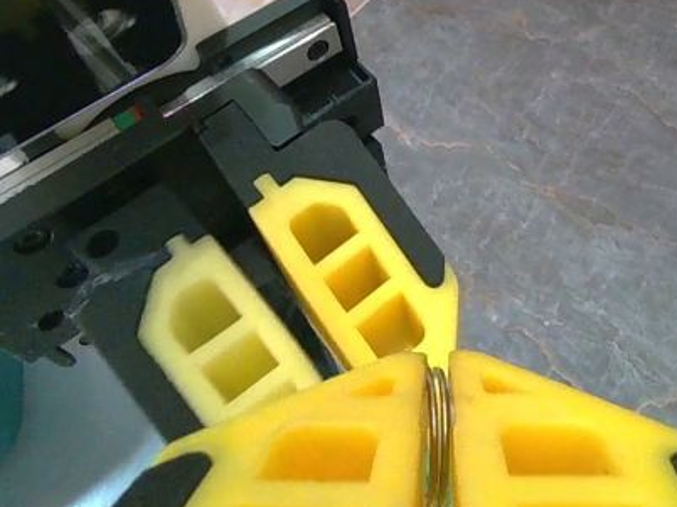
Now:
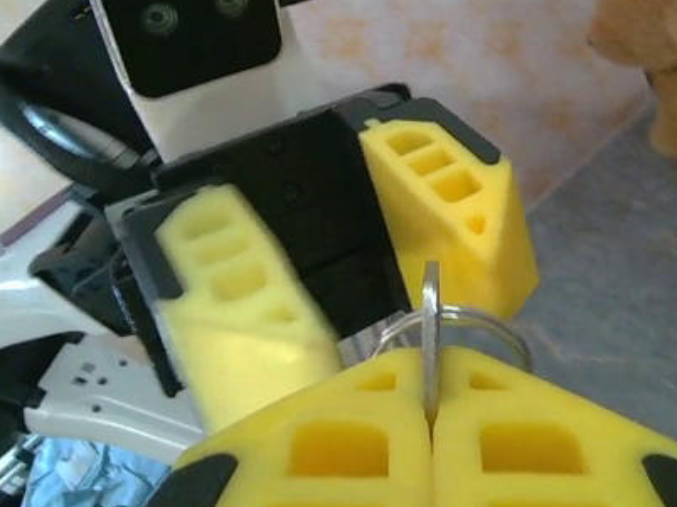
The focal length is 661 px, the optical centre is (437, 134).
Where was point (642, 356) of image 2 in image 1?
[488, 139]
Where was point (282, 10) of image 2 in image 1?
moved
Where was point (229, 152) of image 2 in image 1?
moved
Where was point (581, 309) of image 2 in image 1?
[431, 94]
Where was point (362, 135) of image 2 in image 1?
moved
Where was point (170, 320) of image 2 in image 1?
moved
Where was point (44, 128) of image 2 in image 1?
out of view
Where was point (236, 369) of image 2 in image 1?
moved
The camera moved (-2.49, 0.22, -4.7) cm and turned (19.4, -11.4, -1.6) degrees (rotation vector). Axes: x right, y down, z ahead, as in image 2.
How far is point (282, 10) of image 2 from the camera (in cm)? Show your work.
In image 1: it moved, so can't triangulate
Estimated depth ≈ 17.9 cm
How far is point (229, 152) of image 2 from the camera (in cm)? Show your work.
In image 1: it moved, so can't triangulate
Estimated depth ≈ 17.7 cm
